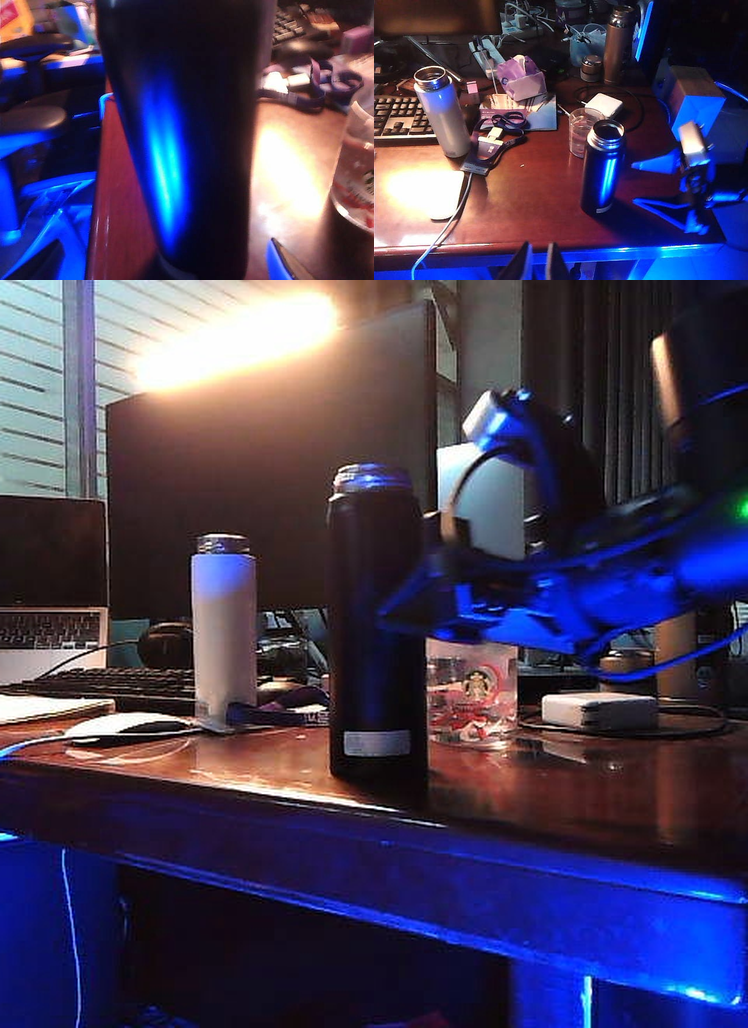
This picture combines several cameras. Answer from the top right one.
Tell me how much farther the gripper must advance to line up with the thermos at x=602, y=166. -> 27.4 cm
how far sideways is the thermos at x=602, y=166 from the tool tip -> right 6.3 cm
